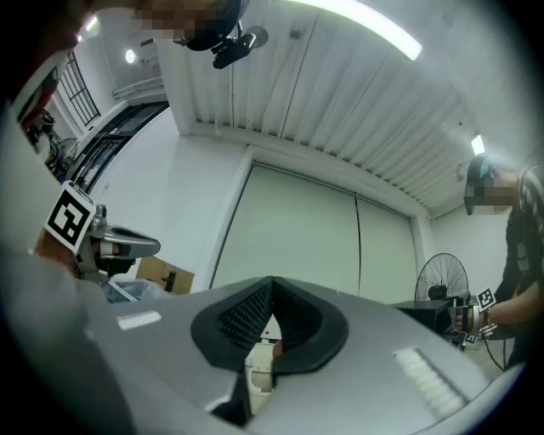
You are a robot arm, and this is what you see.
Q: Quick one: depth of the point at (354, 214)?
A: About 174.1 centimetres
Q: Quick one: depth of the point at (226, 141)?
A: About 164.7 centimetres
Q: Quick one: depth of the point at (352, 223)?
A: About 167.0 centimetres
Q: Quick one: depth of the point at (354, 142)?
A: About 144.7 centimetres
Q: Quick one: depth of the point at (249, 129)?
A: About 163.8 centimetres
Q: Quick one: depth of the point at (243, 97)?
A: About 122.4 centimetres
